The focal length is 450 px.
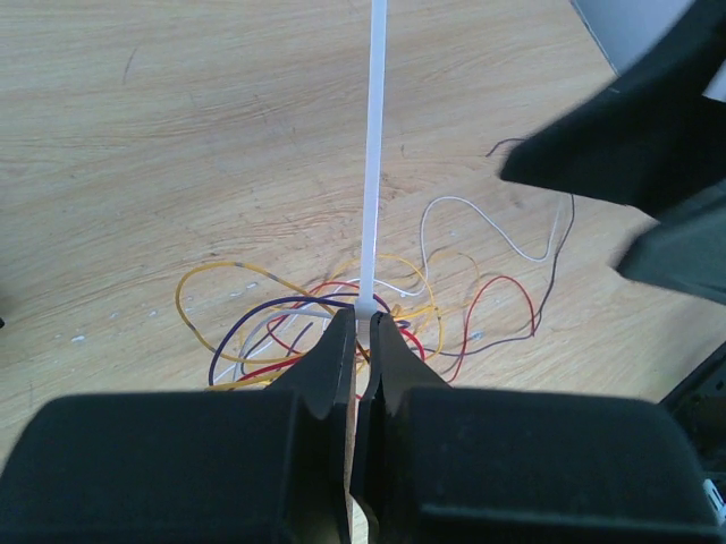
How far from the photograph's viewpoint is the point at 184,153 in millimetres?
392

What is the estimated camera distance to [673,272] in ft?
0.378

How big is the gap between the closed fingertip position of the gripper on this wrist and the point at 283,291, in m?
0.245

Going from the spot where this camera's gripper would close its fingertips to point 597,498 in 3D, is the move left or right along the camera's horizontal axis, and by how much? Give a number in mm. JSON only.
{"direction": "right", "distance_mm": 22}

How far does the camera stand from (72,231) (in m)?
0.343

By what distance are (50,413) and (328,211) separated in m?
0.398

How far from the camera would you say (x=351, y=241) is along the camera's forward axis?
1.390 feet

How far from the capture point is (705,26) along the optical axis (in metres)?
0.161

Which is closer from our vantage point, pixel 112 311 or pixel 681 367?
pixel 112 311

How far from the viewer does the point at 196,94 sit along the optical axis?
1.356ft

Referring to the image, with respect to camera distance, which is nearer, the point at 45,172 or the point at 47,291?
the point at 47,291

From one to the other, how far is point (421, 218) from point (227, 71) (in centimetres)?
24.0

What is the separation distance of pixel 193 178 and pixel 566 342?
411 mm

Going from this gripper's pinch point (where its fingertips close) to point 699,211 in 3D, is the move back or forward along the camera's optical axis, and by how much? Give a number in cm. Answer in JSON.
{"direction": "back", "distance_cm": 3.9}

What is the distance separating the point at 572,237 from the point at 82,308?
50.4 centimetres

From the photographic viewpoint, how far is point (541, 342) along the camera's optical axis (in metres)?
0.466

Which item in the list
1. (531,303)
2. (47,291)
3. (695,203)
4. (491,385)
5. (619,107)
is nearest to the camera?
(695,203)

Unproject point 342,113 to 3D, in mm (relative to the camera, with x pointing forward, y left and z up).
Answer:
(464, 22, 167)

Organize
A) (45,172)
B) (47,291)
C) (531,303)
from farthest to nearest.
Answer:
(531,303)
(45,172)
(47,291)

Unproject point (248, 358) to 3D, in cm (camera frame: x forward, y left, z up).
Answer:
(36.1, 9.3, -7.0)

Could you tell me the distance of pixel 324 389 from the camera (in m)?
0.081

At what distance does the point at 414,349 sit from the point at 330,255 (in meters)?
0.117

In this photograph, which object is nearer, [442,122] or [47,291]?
[47,291]

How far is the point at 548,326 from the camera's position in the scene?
0.475m

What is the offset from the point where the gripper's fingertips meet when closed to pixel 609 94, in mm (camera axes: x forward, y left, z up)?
(14, -98, 84)

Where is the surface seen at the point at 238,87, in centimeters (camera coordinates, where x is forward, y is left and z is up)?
(43.1, 12.2, 18.1)

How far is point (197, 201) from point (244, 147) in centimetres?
7.0
